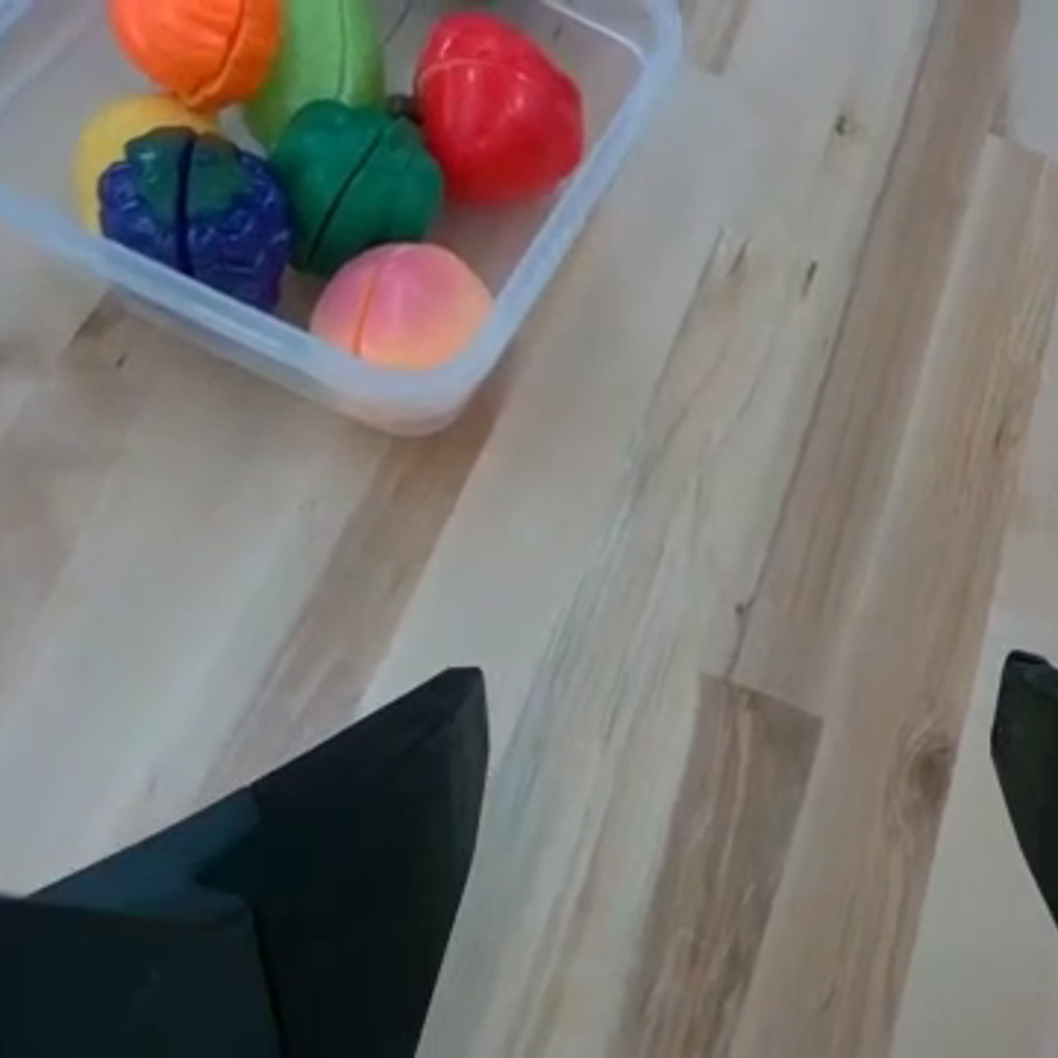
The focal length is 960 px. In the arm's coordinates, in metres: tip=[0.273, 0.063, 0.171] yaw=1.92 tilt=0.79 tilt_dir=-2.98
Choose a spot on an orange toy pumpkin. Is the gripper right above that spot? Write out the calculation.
Orange toy pumpkin: pixel (198, 42)
Going straight down, the gripper lands at: (571, 863)
Offset right in the image ≈ -0.120 m
Offset up in the image ≈ 0.210 m
Image right, in the arm's axes = (cos(yaw), sin(yaw)) = (cos(1.92), sin(1.92)) = (-0.342, 0.940)
Image up, in the arm's axes = (-sin(yaw), cos(yaw)) = (-0.940, -0.342)
Move = offset right * image right + offset up * image up = -0.120 * (-0.342, 0.940) + 0.210 * (-0.940, -0.342) = (-0.156, -0.185) m
Goal = tip + move = (0.273, 0.063) + (-0.156, -0.185) = (0.117, -0.122) m
Length of the move = sqrt((-0.156)^2 + (-0.185)^2) = 0.242 m
Lined up (within 0.02 m)? 0.242 >= 0.02, so no
